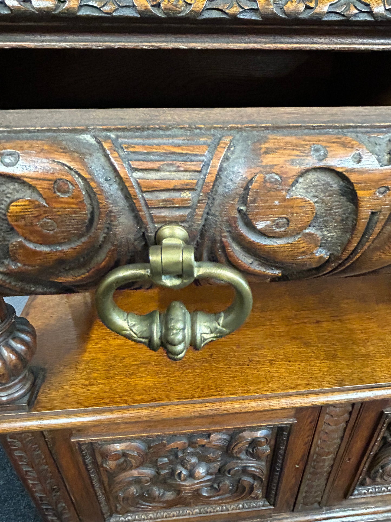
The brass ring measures 8.5 centimeters across.
